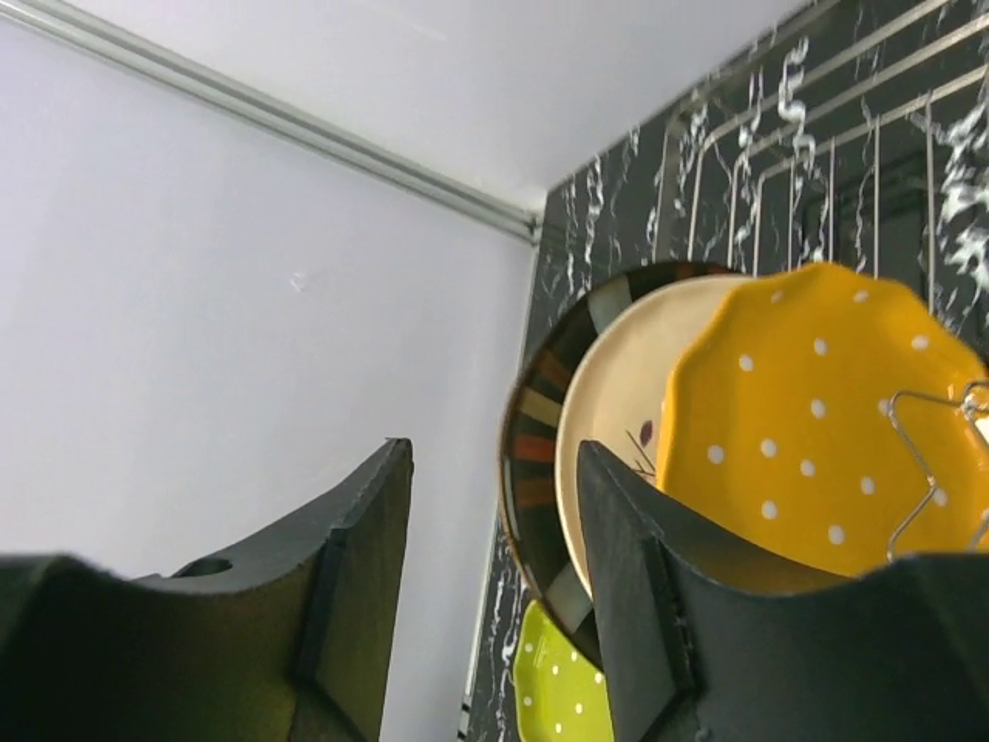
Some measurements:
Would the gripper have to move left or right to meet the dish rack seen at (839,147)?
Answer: right
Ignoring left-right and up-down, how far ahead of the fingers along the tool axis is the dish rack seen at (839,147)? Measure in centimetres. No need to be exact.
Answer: 33 centimetres
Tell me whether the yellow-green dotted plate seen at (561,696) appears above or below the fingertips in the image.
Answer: below
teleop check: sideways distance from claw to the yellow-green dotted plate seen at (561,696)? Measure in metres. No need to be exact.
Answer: 0.05 metres right
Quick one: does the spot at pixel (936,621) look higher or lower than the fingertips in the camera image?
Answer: lower
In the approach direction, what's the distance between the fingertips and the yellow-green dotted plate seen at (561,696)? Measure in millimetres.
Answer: 37 millimetres
